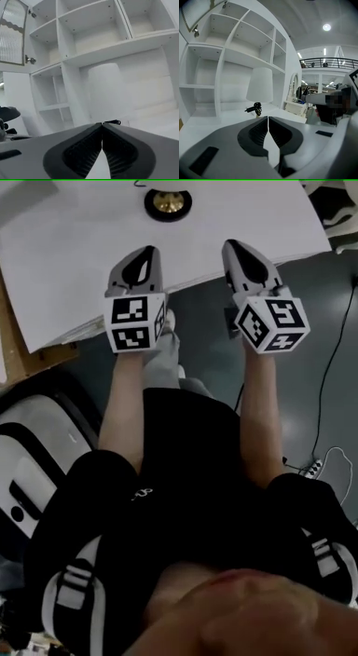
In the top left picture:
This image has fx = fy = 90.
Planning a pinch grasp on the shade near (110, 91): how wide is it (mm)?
131 mm
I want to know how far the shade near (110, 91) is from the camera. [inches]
11.3 in
